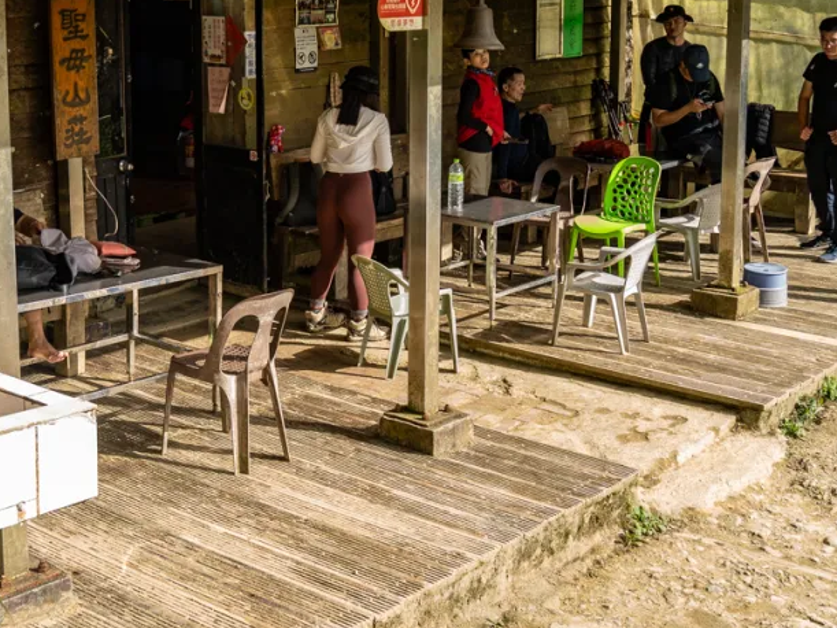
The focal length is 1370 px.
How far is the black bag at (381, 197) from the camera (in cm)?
901.6
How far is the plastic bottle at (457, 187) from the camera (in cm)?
850.8
